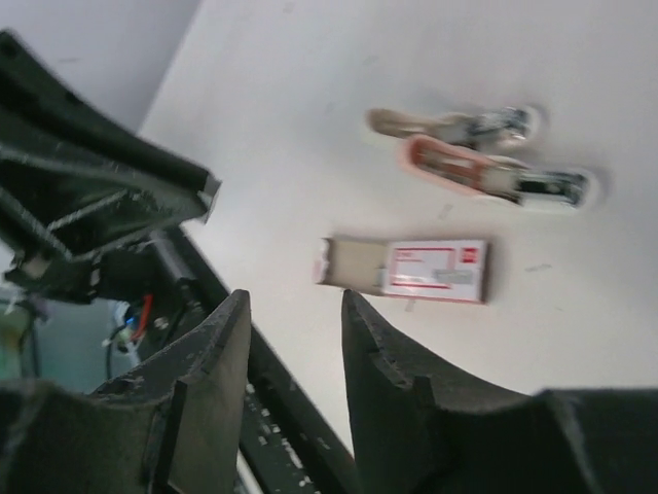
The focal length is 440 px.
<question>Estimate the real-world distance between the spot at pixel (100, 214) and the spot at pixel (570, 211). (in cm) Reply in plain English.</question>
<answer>Going straight from the spot at pixel (100, 214) to the spot at pixel (570, 211) covers 25.2 centimeters.</answer>
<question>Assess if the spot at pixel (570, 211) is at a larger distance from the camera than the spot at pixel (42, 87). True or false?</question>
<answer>True.</answer>
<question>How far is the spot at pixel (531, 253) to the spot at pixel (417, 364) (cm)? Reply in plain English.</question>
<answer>Between the spot at pixel (531, 253) and the spot at pixel (417, 364), the distance is 20.8 centimeters.</answer>
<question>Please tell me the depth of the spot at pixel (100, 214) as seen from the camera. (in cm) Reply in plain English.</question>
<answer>The distance from the camera to the spot at pixel (100, 214) is 21.1 centimeters.</answer>
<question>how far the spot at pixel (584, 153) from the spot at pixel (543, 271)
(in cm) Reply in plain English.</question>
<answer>The direct distance between the spot at pixel (584, 153) and the spot at pixel (543, 271) works out to 7.1 centimeters.</answer>
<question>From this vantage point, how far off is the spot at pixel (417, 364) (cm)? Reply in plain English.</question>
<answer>The spot at pixel (417, 364) is at a depth of 8.6 centimeters.</answer>
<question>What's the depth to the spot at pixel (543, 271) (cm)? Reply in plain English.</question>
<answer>The camera is separated from the spot at pixel (543, 271) by 26.0 centimeters.</answer>
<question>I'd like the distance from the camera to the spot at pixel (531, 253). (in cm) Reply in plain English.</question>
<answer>From the lens, the spot at pixel (531, 253) is about 26.7 centimeters away.</answer>
